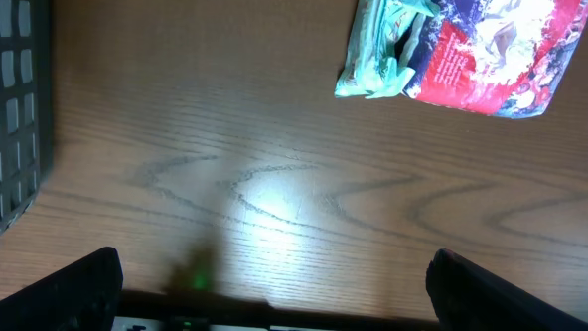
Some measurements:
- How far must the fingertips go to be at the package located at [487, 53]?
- Around 25.6 centimetres
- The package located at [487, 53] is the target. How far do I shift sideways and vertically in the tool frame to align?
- 16.9 centimetres right, 3.2 centimetres up
